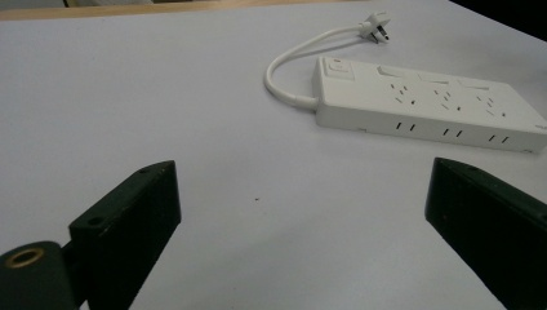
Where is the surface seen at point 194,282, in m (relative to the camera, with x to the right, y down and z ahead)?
(-0.042, 0.066, 0.146)

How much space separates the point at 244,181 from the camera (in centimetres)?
19.6

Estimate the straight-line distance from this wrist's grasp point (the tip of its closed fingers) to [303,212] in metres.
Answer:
0.078

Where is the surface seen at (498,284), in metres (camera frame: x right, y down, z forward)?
(0.057, 0.033, 0.070)

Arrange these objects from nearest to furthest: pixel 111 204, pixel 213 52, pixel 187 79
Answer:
pixel 111 204 → pixel 187 79 → pixel 213 52

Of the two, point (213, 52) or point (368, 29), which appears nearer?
point (213, 52)

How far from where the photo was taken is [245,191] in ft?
0.623

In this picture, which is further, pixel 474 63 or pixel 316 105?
pixel 474 63

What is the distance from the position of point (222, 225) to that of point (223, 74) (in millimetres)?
174

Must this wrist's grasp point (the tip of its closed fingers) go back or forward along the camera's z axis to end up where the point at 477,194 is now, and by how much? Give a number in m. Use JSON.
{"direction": "back", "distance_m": 0.038}

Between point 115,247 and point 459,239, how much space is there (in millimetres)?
93

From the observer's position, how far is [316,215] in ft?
0.606

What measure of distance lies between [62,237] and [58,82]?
162 mm

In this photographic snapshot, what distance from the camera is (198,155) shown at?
207 mm

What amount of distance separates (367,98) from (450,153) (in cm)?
8.9

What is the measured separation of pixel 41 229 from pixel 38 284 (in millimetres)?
139

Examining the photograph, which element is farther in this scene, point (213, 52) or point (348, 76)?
point (213, 52)

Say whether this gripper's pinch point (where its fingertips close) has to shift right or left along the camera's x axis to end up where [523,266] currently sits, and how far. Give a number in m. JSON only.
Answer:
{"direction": "right", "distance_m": 0.048}

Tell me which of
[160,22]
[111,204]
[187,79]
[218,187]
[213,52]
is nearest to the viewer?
[111,204]

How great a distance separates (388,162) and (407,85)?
0.091 metres

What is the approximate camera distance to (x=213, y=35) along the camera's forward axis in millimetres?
348

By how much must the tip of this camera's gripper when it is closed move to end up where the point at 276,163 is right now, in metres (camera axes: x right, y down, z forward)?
(-0.007, -0.001, 0.098)

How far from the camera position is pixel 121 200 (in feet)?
0.228

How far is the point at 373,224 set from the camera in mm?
185

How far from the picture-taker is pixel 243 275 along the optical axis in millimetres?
151

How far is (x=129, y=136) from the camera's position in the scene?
0.212 meters

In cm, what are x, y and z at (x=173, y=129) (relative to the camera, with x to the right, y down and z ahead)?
(-8.0, -2.0, 22.2)
